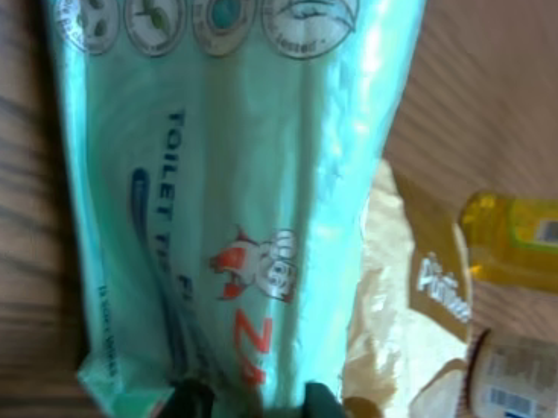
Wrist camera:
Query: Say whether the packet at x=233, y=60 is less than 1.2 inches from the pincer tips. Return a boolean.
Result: false
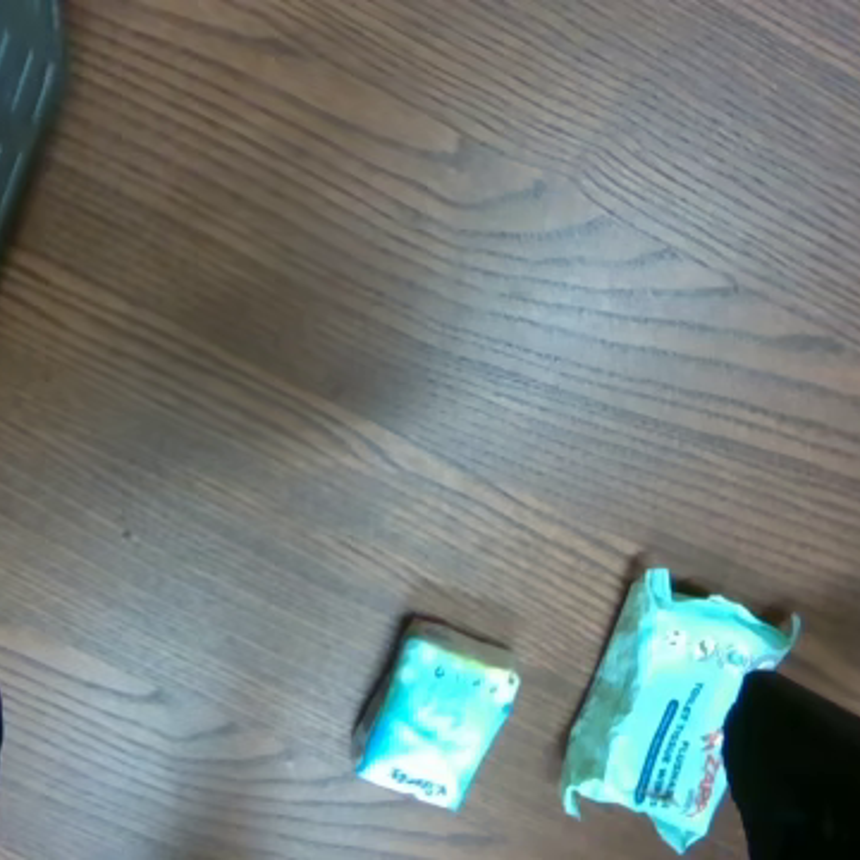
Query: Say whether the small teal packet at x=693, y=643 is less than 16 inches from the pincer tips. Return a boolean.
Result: true
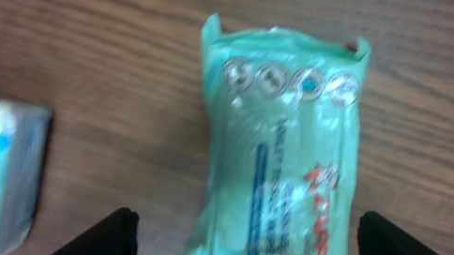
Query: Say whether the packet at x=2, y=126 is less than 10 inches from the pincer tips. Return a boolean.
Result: true
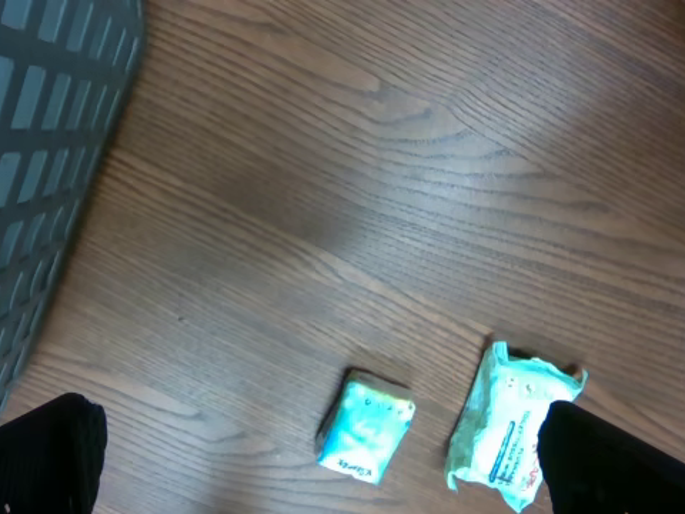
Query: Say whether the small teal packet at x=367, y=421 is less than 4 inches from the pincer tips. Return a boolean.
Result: false
